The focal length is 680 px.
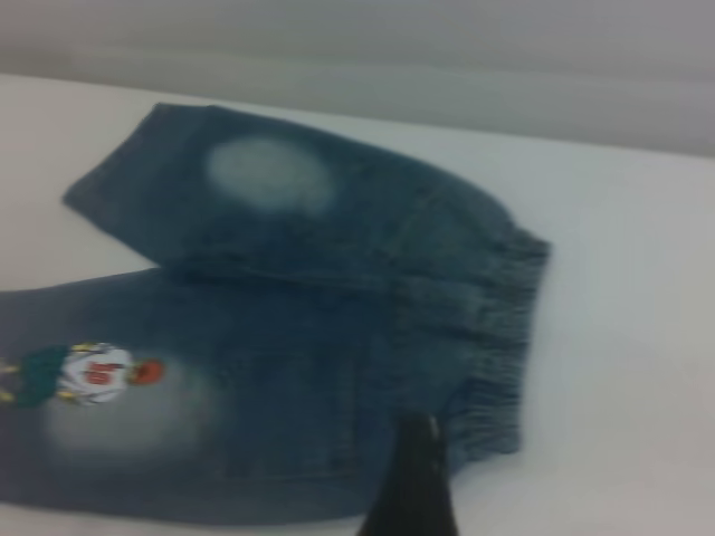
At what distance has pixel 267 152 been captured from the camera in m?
0.757

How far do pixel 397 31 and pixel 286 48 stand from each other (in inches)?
5.92

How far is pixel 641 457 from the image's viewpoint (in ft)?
1.740

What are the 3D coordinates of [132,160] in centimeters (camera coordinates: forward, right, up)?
(77.6, -24.8, 12.9)

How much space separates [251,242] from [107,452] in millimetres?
236

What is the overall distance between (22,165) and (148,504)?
18.60 inches

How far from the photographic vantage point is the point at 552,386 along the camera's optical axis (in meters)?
0.572

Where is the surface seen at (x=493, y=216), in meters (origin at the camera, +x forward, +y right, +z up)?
(0.669, 0.140, 0.057)

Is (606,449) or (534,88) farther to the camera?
(534,88)

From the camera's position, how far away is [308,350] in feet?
1.945

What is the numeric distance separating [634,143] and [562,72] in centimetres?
12.8

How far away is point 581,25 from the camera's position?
0.729 metres

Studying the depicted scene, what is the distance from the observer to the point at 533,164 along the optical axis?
73.2cm

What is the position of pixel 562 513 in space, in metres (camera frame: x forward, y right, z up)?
(0.514, 0.158, -0.180)

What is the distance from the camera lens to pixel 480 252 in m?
0.642

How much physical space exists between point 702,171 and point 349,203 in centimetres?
35.9

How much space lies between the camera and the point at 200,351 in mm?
602

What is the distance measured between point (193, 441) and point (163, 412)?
1.58 inches

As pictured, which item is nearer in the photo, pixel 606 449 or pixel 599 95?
pixel 606 449

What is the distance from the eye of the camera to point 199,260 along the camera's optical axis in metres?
0.668
